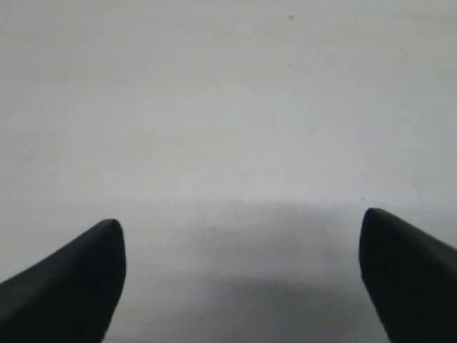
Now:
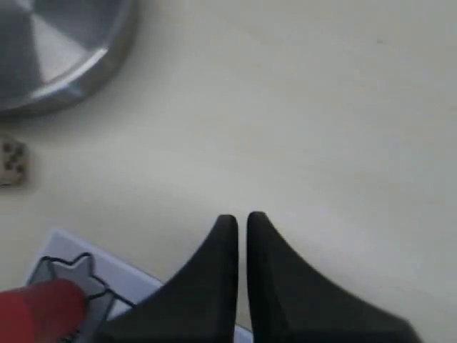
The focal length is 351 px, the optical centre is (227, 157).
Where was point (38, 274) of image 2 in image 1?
out of view
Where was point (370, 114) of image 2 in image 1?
[147, 71]
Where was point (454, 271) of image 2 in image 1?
[269, 200]
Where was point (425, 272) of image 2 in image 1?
[240, 212]
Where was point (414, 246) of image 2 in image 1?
[222, 189]
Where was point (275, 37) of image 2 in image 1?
[37, 32]
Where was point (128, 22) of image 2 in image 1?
out of view
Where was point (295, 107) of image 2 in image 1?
[72, 94]
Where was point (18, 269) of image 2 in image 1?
out of view
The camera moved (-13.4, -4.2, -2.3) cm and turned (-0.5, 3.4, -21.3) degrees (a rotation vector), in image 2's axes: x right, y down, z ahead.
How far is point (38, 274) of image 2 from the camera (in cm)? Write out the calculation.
Match in image 1: out of view, so can't triangulate
Depth ~ 22.2 cm
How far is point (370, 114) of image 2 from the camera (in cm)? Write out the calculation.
Match in image 1: (147, 71)
Lens distortion: small
With the camera's turn undone = (147, 71) rotated by (0.5, -3.4, 21.3) degrees = (163, 39)
Disparity in x = 163 - 370 = -207 px
Pixels from centre = 163 - 227 = -64 px
Depth = (focal length * move right - pixels from centre * move ahead) / disparity = (351 * (-13.4) - (-64) * (-2.3)) / (-207) = (-4703.4 - 147.2) / (-207) = -4850.6 / (-207) = 23.4 cm
